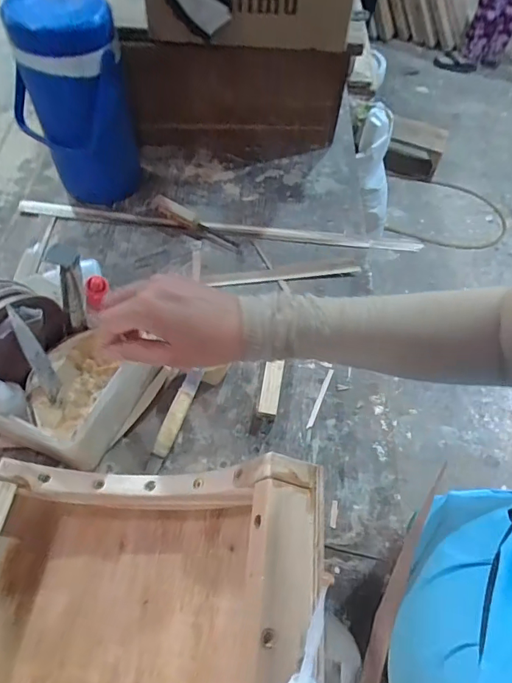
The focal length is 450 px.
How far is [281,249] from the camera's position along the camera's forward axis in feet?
2.150

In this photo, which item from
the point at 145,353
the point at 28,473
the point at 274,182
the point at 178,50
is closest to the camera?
the point at 145,353

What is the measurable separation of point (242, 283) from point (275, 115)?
1.061 feet

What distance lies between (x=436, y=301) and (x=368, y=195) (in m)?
1.169

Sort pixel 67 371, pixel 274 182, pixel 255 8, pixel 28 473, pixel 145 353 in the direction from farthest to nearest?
pixel 274 182
pixel 255 8
pixel 67 371
pixel 28 473
pixel 145 353

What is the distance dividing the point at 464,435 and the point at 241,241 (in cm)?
110.8

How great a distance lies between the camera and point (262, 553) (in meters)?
0.293

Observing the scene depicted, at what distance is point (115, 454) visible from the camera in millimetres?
475

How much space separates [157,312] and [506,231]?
210.2 centimetres

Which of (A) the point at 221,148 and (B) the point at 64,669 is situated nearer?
(B) the point at 64,669

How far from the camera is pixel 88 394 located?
1.547 feet

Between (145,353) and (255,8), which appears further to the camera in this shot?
(255,8)

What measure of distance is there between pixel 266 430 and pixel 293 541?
194 mm

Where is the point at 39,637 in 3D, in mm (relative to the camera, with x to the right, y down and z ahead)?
(-180, 246, 367)

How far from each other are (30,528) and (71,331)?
0.663 ft

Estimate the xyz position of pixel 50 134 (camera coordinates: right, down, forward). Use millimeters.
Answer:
(-266, -268, 599)

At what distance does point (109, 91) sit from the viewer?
1.886 feet

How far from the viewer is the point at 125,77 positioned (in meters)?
0.618

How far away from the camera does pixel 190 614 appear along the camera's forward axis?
0.359 m

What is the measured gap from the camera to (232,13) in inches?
23.42

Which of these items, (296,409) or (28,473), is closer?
(28,473)

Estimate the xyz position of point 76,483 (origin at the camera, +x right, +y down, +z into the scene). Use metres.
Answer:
(-0.161, 0.128, 0.402)

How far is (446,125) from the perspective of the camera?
224.0 cm
